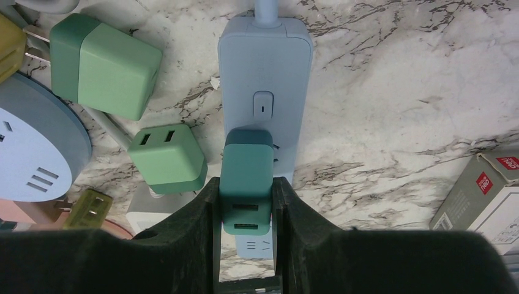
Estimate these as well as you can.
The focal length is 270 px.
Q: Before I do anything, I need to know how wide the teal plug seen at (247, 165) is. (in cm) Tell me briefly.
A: 2.5cm wide.
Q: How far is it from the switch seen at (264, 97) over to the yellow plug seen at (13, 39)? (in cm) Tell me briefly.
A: 12.3cm
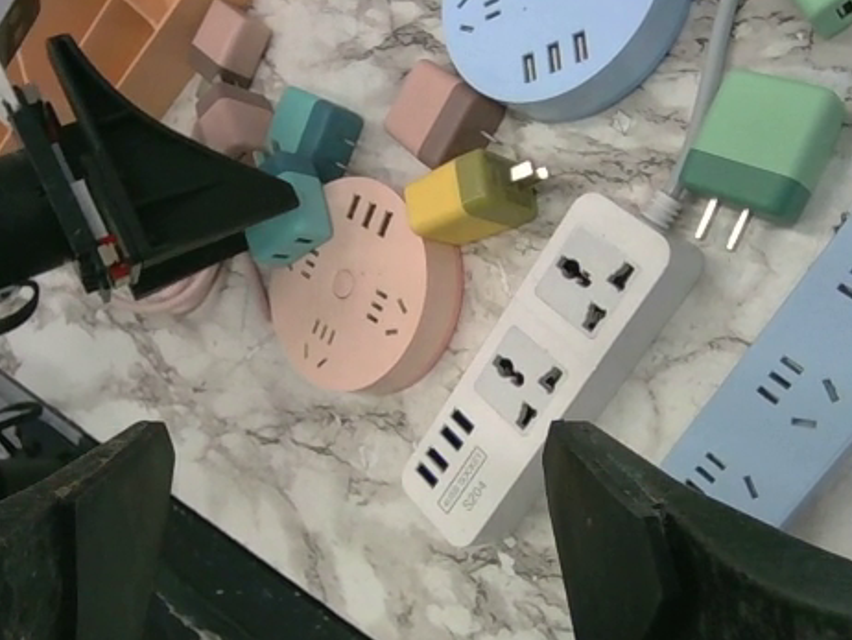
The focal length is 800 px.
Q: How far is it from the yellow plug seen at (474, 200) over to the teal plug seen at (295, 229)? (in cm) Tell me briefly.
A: 9.9cm
